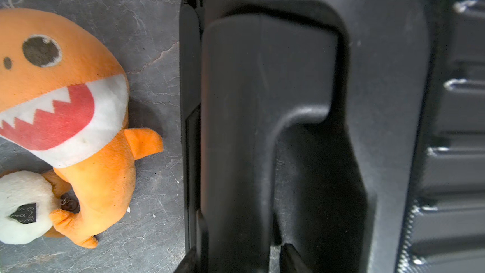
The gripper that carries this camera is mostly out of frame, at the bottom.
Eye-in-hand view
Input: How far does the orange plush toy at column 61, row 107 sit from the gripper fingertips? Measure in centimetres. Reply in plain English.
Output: Distance from the claw tips to the orange plush toy at column 61, row 107 is estimated at 17.1 cm.
